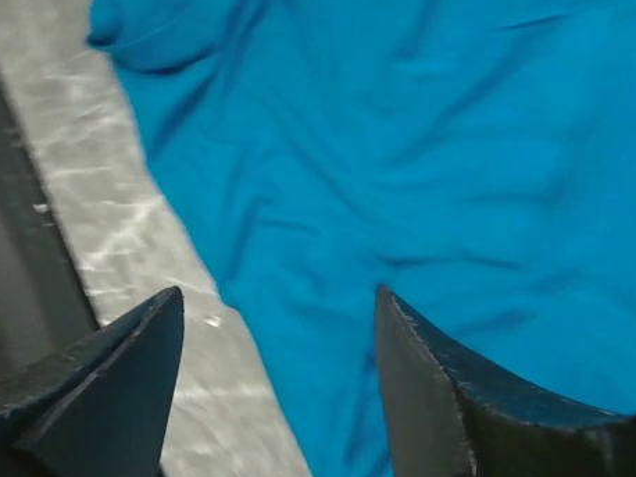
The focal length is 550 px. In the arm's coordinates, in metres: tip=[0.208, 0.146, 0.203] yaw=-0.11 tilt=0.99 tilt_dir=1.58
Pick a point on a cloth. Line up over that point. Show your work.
Cloth: pixel (458, 106)
Going straight down, the gripper lands at: (345, 297)
Error right in the image ≈ 0.070 m
Error up in the image ≈ 0.114 m
Image right, in the arm's axes = (cos(yaw), sin(yaw)) = (cos(-0.11), sin(-0.11)) = (0.994, -0.110)
Image up, in the arm's axes = (-sin(yaw), cos(yaw)) = (0.110, 0.994)
Move = error right × image right + error up × image up = 0.070 × (0.994, -0.110) + 0.114 × (0.110, 0.994) = (0.082, 0.106) m
Goal = tip + move = (0.208, 0.146) + (0.082, 0.106) = (0.290, 0.252) m
Distance to move = √(0.082² + 0.106²) = 0.134 m
Lined up already (within 0.02 m)? 0.134 ≥ 0.02, so no
